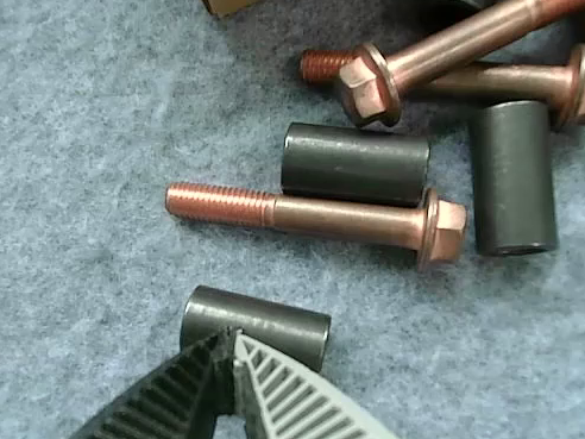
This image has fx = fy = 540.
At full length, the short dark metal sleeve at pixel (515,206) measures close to four centimetres.
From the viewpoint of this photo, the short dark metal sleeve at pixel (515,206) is twelve centimetres away.
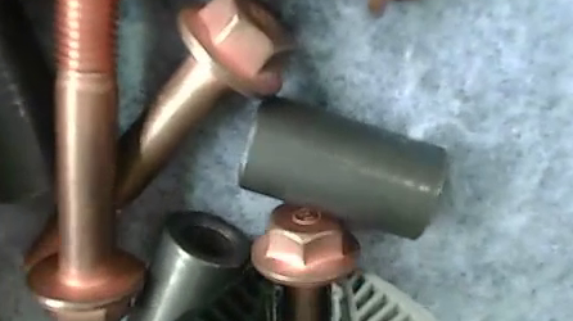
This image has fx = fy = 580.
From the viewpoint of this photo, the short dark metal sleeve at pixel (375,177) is ten centimetres away.
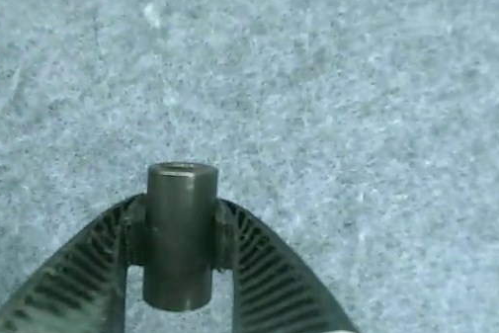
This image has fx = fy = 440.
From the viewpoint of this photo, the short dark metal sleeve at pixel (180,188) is eleven centimetres away.
